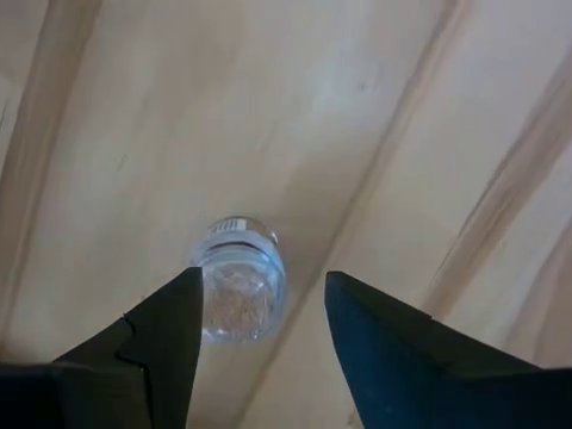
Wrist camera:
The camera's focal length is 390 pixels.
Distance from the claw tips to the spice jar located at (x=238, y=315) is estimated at 3 centimetres.
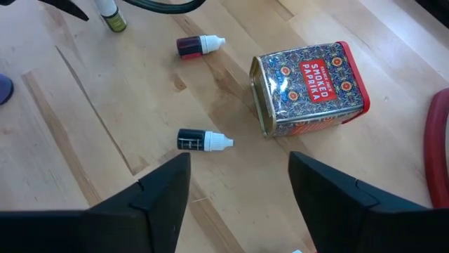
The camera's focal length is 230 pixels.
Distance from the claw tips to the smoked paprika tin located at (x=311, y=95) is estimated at 10 centimetres.
